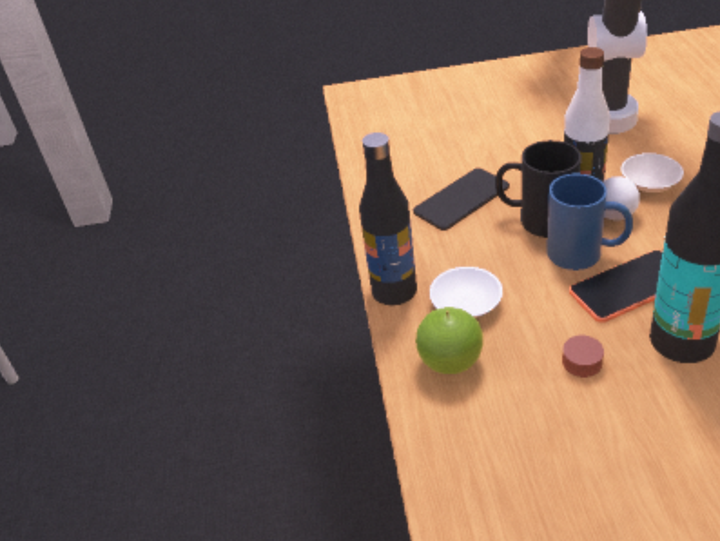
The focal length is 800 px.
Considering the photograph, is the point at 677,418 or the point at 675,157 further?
the point at 675,157

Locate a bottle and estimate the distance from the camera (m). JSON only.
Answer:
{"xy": [387, 227], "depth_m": 0.941}

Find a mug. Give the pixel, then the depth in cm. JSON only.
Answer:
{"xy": [581, 224], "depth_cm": 98.1}

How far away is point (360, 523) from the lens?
1.634 m

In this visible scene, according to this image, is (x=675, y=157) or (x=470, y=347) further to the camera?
(x=675, y=157)

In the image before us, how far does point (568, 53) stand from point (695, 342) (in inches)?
30.49

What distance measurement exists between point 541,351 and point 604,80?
50.9 centimetres

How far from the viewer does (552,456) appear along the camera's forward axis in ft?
2.722

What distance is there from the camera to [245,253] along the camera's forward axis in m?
2.319

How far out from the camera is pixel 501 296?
983 millimetres

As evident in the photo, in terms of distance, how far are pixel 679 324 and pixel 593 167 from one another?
0.963 feet

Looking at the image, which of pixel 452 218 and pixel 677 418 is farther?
pixel 452 218

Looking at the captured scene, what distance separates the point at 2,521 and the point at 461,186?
4.064 feet

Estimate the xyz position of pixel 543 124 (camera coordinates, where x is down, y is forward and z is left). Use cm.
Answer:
(-24.2, 130.0, -30.3)

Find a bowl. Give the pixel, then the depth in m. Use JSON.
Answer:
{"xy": [651, 171], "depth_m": 1.162}

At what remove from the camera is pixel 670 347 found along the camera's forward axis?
0.892 metres

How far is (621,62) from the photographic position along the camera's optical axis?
1187mm

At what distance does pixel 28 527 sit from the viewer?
1735 millimetres

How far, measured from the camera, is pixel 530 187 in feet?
3.440

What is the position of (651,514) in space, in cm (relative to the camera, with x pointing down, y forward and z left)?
(23.7, 76.6, -28.3)
